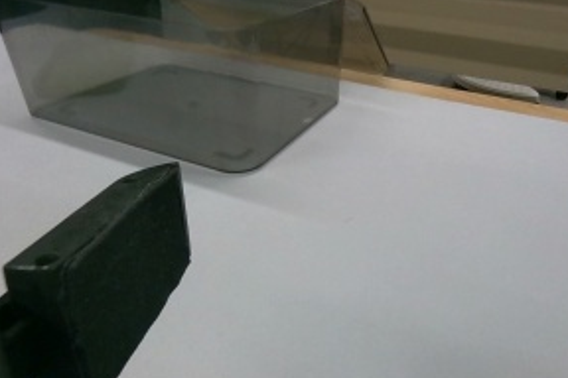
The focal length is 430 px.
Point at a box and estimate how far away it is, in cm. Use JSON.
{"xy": [182, 65], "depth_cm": 26.1}
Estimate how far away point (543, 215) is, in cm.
26.5
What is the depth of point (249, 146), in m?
0.284
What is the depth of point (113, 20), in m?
0.266
